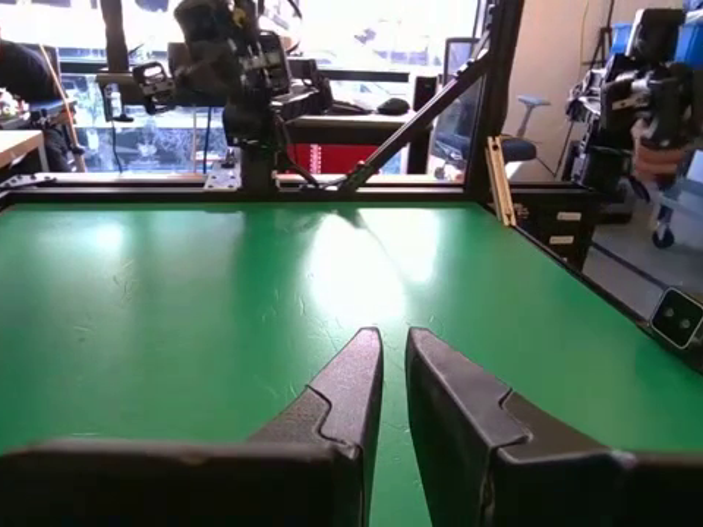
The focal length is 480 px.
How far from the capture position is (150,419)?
0.303m

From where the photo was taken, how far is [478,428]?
0.063 meters

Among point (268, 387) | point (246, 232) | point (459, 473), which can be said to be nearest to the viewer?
point (459, 473)

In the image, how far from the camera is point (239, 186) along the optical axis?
2.499ft

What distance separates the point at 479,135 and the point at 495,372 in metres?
0.476

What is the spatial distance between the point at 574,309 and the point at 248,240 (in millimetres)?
379

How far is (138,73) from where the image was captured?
0.550 metres

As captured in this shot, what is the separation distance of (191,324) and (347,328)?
0.138 m

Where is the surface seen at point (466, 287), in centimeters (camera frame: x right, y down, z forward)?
(12.4, 2.6, 51.7)

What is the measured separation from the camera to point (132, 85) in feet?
1.845

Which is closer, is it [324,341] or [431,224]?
[324,341]

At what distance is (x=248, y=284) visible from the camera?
0.487 meters

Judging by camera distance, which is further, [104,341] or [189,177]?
[189,177]

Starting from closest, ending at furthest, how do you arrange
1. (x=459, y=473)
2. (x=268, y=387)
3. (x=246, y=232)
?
(x=459, y=473), (x=268, y=387), (x=246, y=232)

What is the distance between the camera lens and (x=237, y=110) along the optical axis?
0.671 meters

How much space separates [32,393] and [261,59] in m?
0.420

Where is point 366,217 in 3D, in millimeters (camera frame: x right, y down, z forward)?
(22, -68, 700)

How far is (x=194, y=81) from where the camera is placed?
536 mm

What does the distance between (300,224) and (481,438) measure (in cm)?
60.5

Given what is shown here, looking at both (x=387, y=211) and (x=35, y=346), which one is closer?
(x=35, y=346)

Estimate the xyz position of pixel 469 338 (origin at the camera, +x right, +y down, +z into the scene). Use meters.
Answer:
(0.104, 0.067, 0.425)

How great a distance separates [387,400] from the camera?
350mm

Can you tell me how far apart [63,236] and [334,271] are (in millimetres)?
332
